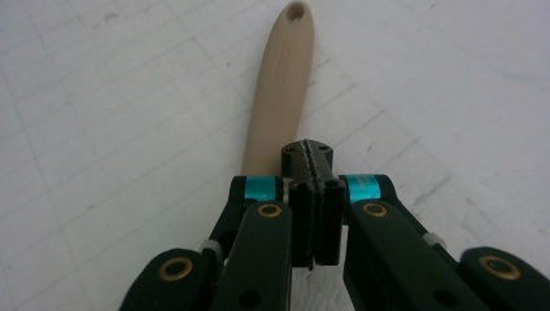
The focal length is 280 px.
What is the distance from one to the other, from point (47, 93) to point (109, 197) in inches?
2.87

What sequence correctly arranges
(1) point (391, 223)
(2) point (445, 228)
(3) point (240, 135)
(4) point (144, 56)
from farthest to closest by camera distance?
(4) point (144, 56), (3) point (240, 135), (2) point (445, 228), (1) point (391, 223)

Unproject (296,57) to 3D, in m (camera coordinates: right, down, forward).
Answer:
(0.010, -0.045, 0.131)

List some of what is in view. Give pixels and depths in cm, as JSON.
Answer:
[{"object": "tan handle", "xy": [279, 83], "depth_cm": 12.7}]

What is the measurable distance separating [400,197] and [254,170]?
2.35 inches

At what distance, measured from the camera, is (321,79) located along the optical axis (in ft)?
0.458

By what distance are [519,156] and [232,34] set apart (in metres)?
0.148

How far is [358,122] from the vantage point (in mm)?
129

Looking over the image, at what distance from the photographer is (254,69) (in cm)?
14.4

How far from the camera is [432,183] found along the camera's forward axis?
11.5 cm

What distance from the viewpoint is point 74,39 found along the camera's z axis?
160mm

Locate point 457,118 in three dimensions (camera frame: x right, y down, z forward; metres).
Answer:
(0.083, -0.017, 0.127)

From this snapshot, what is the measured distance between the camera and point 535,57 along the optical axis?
0.455 ft

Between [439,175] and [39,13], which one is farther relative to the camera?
[39,13]

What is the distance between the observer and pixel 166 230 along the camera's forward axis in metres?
0.113

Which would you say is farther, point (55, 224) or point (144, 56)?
point (144, 56)

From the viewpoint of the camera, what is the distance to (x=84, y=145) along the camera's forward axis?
130mm

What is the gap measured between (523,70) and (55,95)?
0.768 feet
